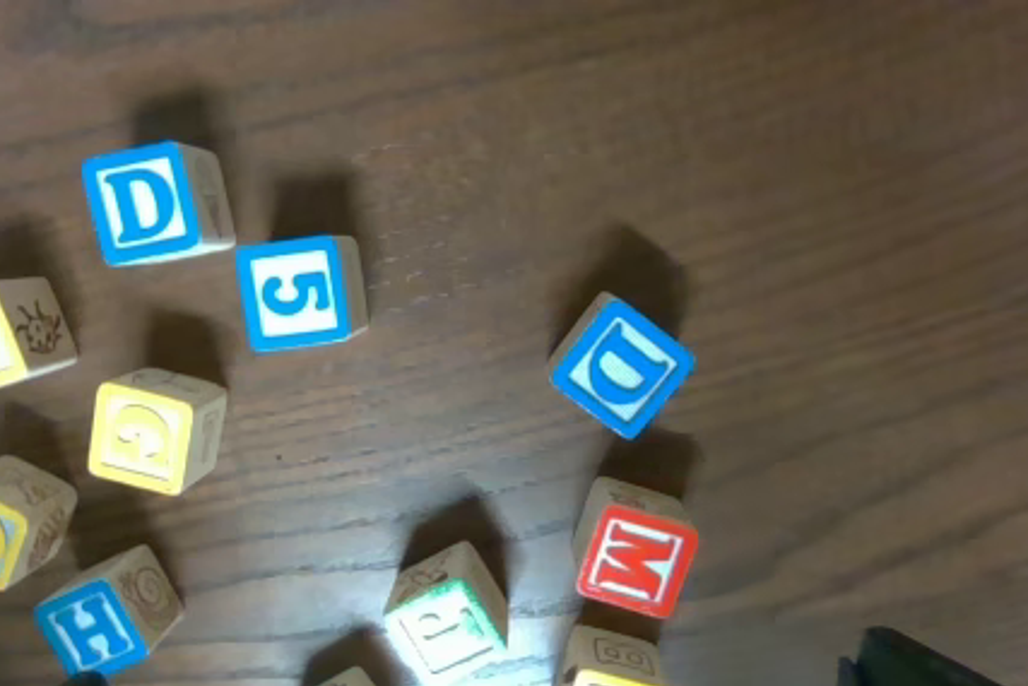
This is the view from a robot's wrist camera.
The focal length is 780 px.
I'm curious how wide the block at (619, 364) is. Report lengths in millimetres. Answer: 33 mm.
I'd like the distance from the camera to the block at (619, 364). Report lengths in millimetres. Answer: 221 mm.
